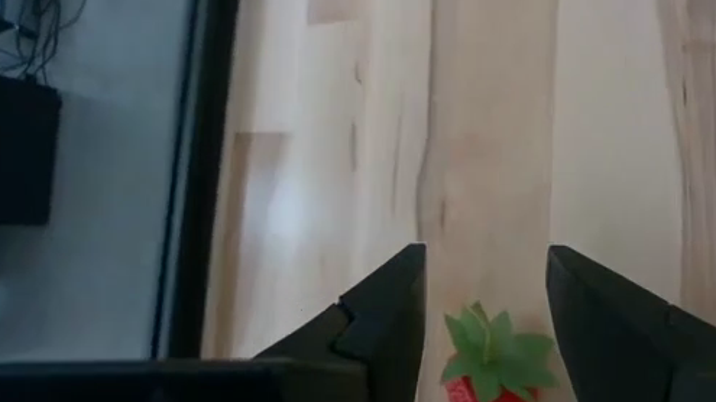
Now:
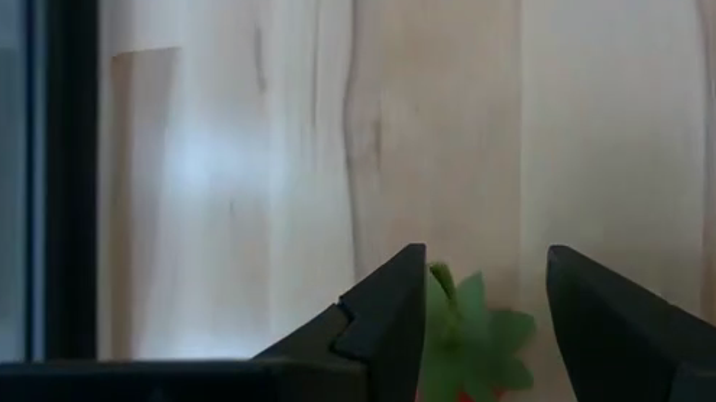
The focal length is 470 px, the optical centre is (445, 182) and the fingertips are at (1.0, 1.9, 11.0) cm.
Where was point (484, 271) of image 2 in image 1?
[510, 309]
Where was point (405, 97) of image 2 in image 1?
[465, 180]
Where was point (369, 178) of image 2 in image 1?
[435, 242]
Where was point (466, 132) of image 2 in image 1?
[509, 207]
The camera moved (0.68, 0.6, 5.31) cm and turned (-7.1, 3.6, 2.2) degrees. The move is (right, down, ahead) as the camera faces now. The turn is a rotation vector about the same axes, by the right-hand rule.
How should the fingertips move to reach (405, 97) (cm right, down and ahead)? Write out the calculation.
In image 1: (465, 180)
Lens distortion: small
Corrected for the turn = (465, 180) rotated by (7.1, -3.6, -2.2) degrees = (434, 121)
Parallax in x = 434 - 405 = 29 px
Pixels from centre = 434 - 445 = -11 px
Depth = (focal length · move right - pixels from centre · move ahead) / parallax = (470 · 0.68 - (-11) · 5.31) / 29 = (319.6 - (-58.41)) / 29 = 378.01 / 29 = 13.0 cm
Right of the camera = (x - centre x) · depth / focal length = (405 - 445) · 13.0 / 470 = -1.1 cm
Down from the camera = (y - centre y) · depth / focal length = (97 - 182) · 13.0 / 470 = -2.4 cm
From the fingertips = (right, down, depth) - fingertips = (-1.1, -2.4, 13.0) - (1.0, 1.9, 11.0) = (-2.1, -4.3, 2.0) cm
If I closed now, would that point be between the fingertips? no
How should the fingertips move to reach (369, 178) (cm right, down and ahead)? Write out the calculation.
In image 1: (435, 242)
Lens distortion: small
Corrected for the turn = (435, 242) rotated by (7.1, -3.6, -2.2) degrees = (407, 184)
Parallax in x = 407 - 369 = 38 px
Pixels from centre = 407 - 445 = -38 px
Depth = (focal length · move right - pixels from centre · move ahead) / parallax = (470 · 0.68 - (-38) · 5.31) / 38 = (319.6 - (-201.78)) / 38 = 521.38 / 38 = 13.7 cm
Right of the camera = (x - centre x) · depth / focal length = (369 - 445) · 13.7 / 470 = -2.2 cm
Down from the camera = (y - centre y) · depth / focal length = (178 - 182) · 13.7 / 470 = -0.1 cm
From the fingertips = (right, down, depth) - fingertips = (-2.2, -0.1, 13.7) - (1.0, 1.9, 11.0) = (-3.2, -2.0, 2.7) cm
If I closed now, would that point be between the fingertips? no
